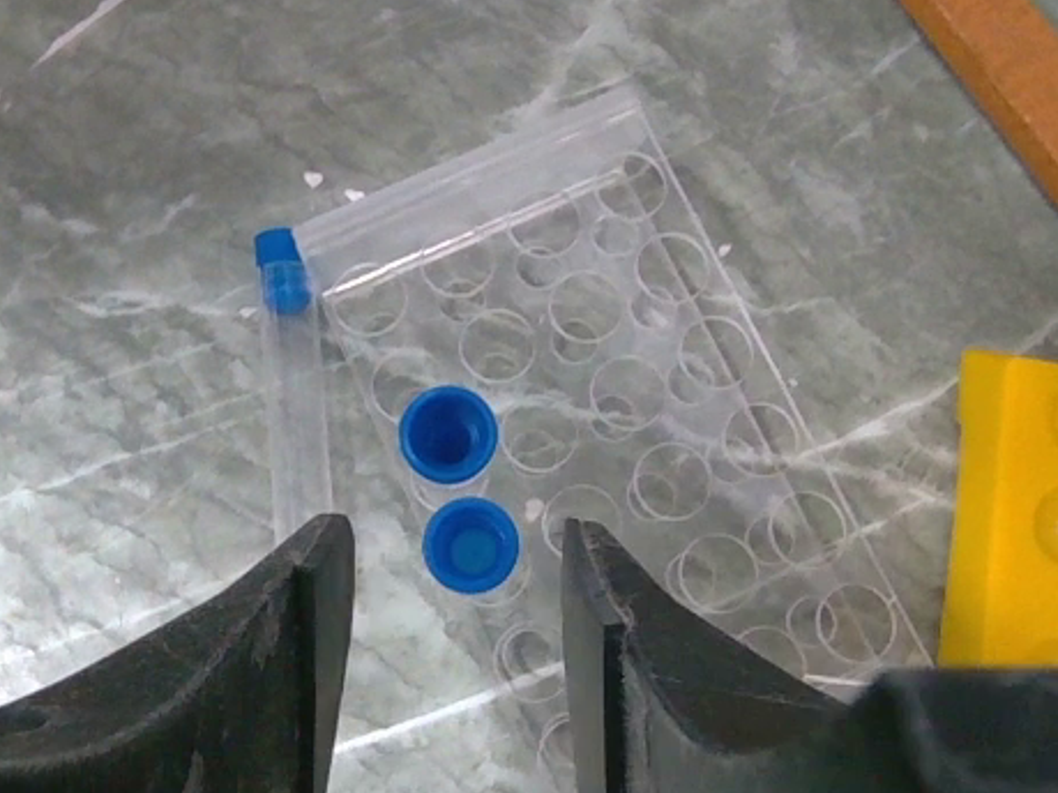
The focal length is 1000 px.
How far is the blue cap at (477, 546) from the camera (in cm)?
13.7
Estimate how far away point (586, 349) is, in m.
0.227
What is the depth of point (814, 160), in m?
0.237
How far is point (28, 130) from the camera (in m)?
0.238
